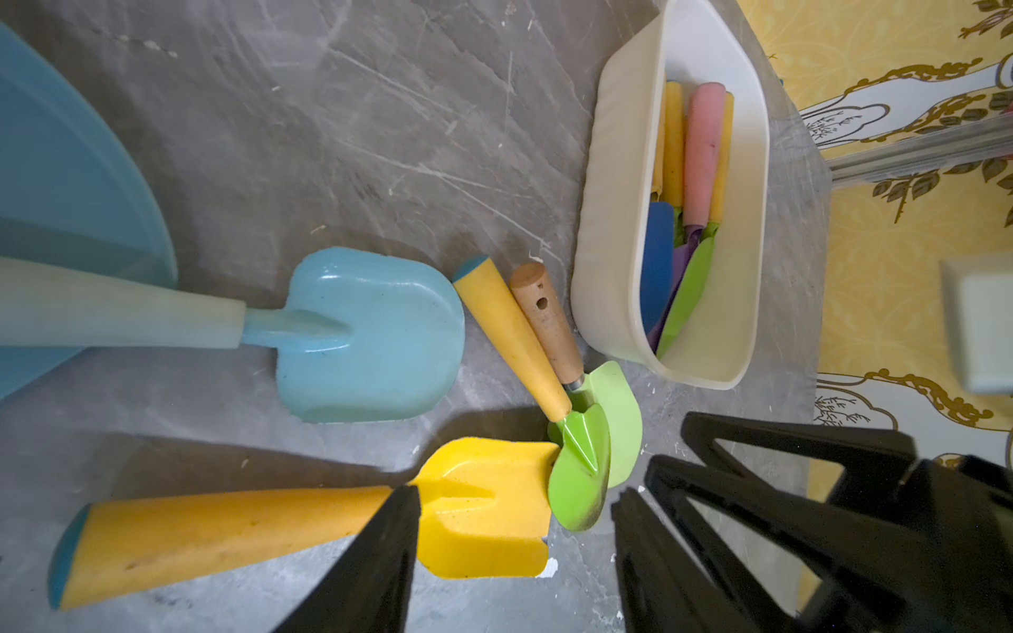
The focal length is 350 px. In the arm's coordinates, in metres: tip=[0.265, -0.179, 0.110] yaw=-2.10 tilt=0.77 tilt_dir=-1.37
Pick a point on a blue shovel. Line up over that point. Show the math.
Blue shovel: at (364, 333)
Going straight down, the gripper lands at: (394, 421)
Error right in the image ~ -0.012 m
Error up in the image ~ 0.040 m
Image right, in the arm's axes = (cos(yaw), sin(yaw)) = (cos(-2.10), sin(-2.10)) = (-0.505, -0.863)
Image up, in the arm's axes = (-sin(yaw), cos(yaw)) = (0.863, -0.505)
Move = error right * image right + error up * image up = -0.012 * (-0.505, -0.863) + 0.040 * (0.863, -0.505) = (0.041, -0.010) m
New position = tip + move = (0.265, -0.179) + (0.041, -0.010) = (0.306, -0.189) m
Length of the move = sqrt(0.041**2 + (-0.010)**2) = 0.042 m
Already lined up (within 0.02 m)? 0.042 >= 0.02, so no
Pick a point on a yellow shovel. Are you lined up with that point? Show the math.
Yellow shovel: at (145, 544)
Going straight down, the gripper lands at: (394, 421)
Error right in the image ~ -0.081 m
Error up in the image ~ -0.015 m
Image right, in the arm's axes = (cos(yaw), sin(yaw)) = (cos(-2.10), sin(-2.10)) = (-0.505, -0.863)
Image up, in the arm's axes = (-sin(yaw), cos(yaw)) = (0.863, -0.505)
Move = error right * image right + error up * image up = -0.081 * (-0.505, -0.863) + (-0.015) * (0.863, -0.505) = (0.028, 0.077) m
New position = tip + move = (0.265, -0.179) + (0.028, 0.077) = (0.293, -0.102) m
Length of the move = sqrt(0.028**2 + 0.077**2) = 0.082 m
Lined up (within 0.02 m)? 0.082 >= 0.02, so no
